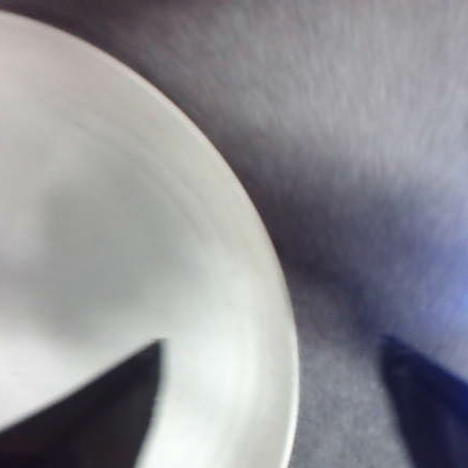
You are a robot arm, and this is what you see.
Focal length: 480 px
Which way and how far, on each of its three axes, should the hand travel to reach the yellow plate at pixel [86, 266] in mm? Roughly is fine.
The yellow plate at pixel [86, 266] is 58 millimeters to the left, 16 millimeters up and 26 millimeters forward.
